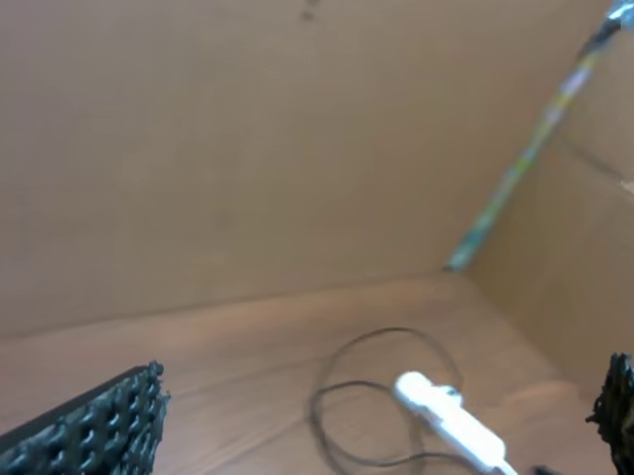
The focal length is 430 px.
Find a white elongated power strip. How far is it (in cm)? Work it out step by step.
Location: (433, 401)
Edge pixels: (444, 440), (468, 413)
Apparent span = sqrt((468 - 444)^2 + (440 - 413)^2) = 36 px
Actual span ≈ 6.3 cm
Depth = focal length * actual span / apparent span = 430 * 6.3 / 36 = 75.2 cm
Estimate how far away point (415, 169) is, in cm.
87.6
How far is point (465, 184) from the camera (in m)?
1.01
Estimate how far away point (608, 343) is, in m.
0.95
